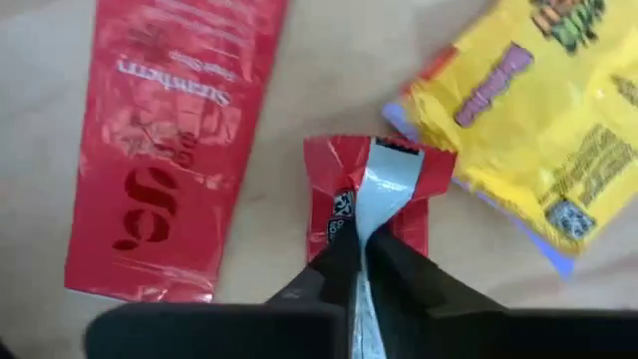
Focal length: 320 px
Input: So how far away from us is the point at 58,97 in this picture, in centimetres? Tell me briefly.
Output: Roughly 9.2 centimeters from the viewpoint.
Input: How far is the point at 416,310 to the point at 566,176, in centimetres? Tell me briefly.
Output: 8.7 centimeters or so.
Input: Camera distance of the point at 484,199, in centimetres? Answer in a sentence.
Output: It's roughly 10.9 centimeters from the lens.
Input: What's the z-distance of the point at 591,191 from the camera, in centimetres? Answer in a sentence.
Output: The depth is 10.9 centimeters.
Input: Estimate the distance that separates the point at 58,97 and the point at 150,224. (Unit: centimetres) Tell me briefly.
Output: ~4.5 centimeters
